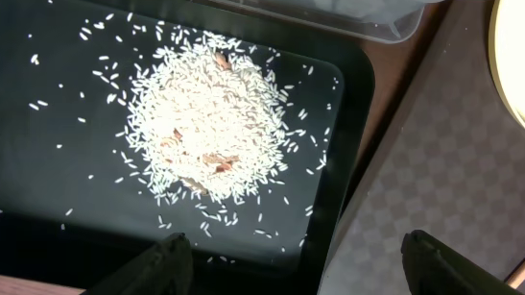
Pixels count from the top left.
In tool coordinates, the vertical delta from the gripper's pointing axis to the shallow black rectangular tray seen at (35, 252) is 94 mm down.
Measured along the approach axis, the fingertips are short of the shallow black rectangular tray by 87 mm.
To bring the tool in line with the shallow black rectangular tray, nudge it left.
